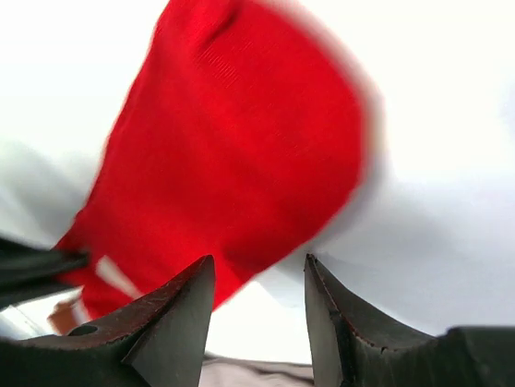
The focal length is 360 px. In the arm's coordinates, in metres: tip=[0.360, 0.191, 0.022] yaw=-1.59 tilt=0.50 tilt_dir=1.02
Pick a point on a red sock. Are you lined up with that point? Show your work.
Red sock: pixel (233, 156)
Where the gripper would land: (263, 258)
Offset right in the image ≈ -0.011 m
Offset up in the image ≈ 0.044 m
Image right, in the arm's axes = (cos(yaw), sin(yaw)) = (cos(-1.59), sin(-1.59)) = (-0.019, -1.000)
Image up, in the arm's axes = (-sin(yaw), cos(yaw)) = (1.000, -0.019)
Move = offset right · image right + offset up · image up = -0.011 · (-0.019, -1.000) + 0.044 · (1.000, -0.019) = (0.044, 0.010) m
Target = tip + move = (0.360, 0.191) + (0.044, 0.010) = (0.404, 0.201) m
Distance to move = √(0.044² + 0.010²) = 0.045 m
Lined up (within 0.02 m)? 0.045 ≥ 0.02, so no
